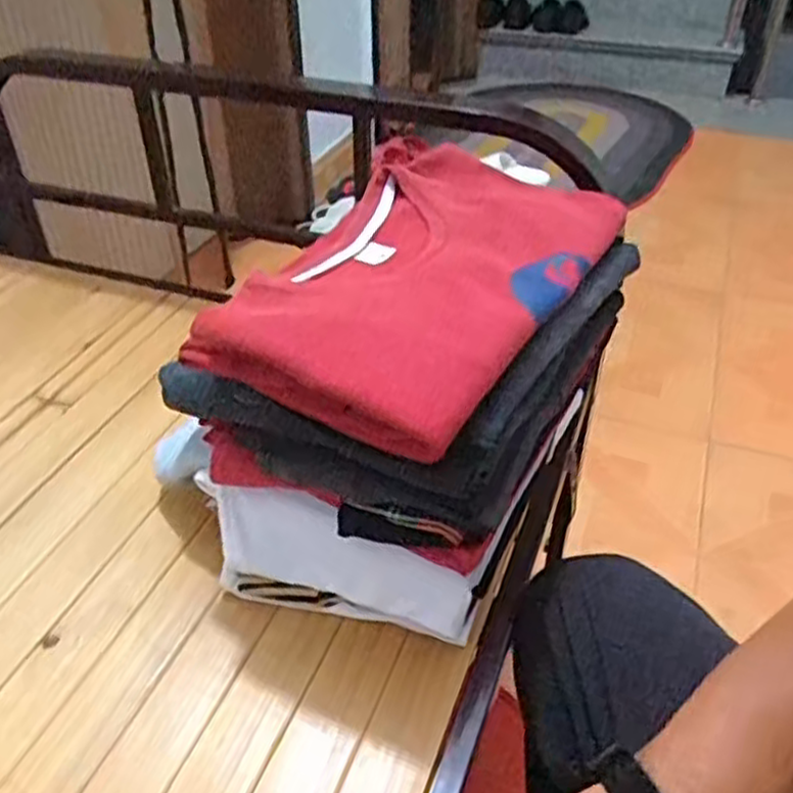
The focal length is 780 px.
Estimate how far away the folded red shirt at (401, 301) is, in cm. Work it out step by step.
Edge pixels: (181, 362), (625, 211)
Real size: about 34.4 cm
Size in the image = sqrt((625 - 181)^2 + (362 - 211)^2) = 469 px
Depth = focal length * real size / size in the image = 780 * 34.4 / 469 = 57.2 cm
